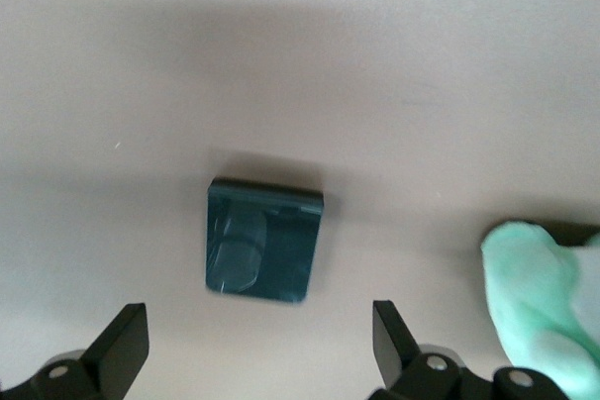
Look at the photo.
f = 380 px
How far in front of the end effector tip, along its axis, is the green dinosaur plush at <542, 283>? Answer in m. 0.03 m
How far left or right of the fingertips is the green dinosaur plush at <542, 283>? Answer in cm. right 15 cm
